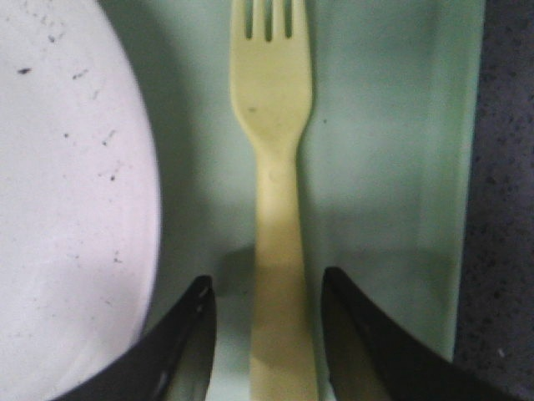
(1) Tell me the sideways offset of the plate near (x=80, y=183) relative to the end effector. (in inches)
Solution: 2.4 inches to the left.
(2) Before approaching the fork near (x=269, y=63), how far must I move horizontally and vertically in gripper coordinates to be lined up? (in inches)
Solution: 0.1 inches to the left / 2.5 inches up.
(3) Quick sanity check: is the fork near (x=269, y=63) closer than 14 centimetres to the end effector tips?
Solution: Yep.
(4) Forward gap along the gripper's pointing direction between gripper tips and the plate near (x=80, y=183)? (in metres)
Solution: 0.024 metres.
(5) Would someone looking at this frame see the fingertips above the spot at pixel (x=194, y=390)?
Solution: Yep.
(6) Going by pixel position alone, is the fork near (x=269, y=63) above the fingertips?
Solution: Yep.
